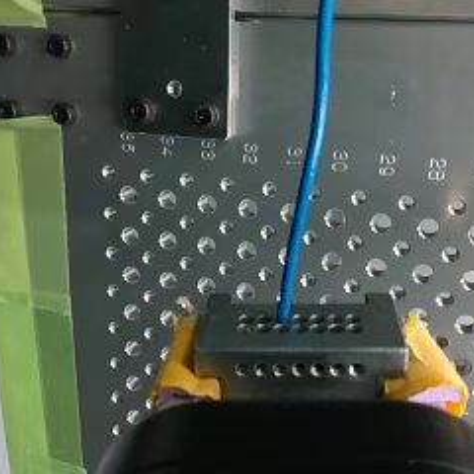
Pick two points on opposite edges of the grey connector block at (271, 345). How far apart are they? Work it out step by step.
Actual size ≈ 4.1 cm
Endpoints: (194, 345), (407, 347)
Size in the image = √((407 − 194)² + (347 − 345)²) = 213 px
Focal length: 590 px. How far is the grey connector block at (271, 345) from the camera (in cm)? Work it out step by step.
Depth = focal length × actual size / size in the image = 590 × 4.1 / 213 = 11.4 cm
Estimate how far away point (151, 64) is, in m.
0.26
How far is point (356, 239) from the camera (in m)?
0.26
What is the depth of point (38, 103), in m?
0.28
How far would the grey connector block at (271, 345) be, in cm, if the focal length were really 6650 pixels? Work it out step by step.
Depth = focal length × actual size / size in the image = 6650 × 4.1 / 213 = 128.0 cm
